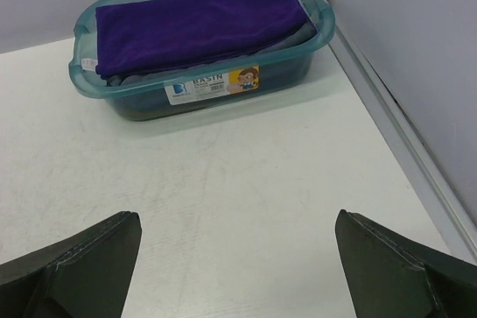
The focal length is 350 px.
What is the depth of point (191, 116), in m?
0.493
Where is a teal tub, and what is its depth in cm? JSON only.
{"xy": [214, 92], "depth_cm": 46.4}
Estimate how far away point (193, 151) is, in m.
0.457
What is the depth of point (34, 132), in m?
0.509
